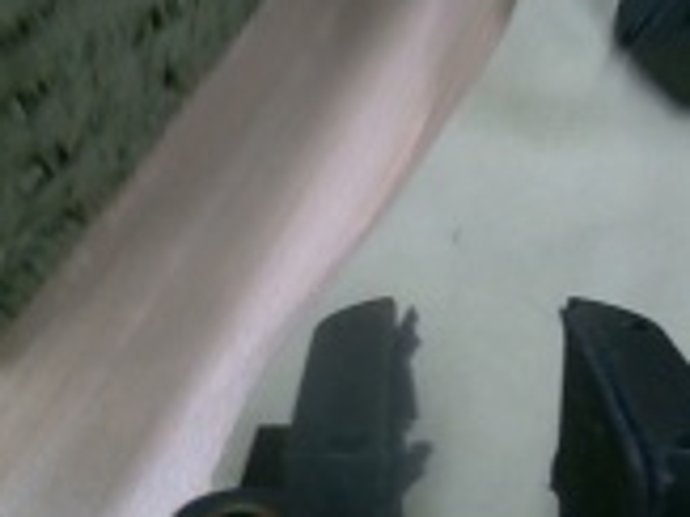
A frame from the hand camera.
- Which of these two is further from the camera: point column 205, row 243, point column 353, row 36?
- Point column 353, row 36
- Would you say point column 488, row 116 lies more than 10 centimetres from where the camera is? Reply YES or NO.
- YES
- What distance separates point column 662, row 298 from the camera (cm)?
- 15.3 centimetres
- please estimate depth for point column 112, row 358
[cm]
- 13.6 centimetres
- What's the camera's distance to point column 366, row 286 (cm)?
- 14.8 centimetres
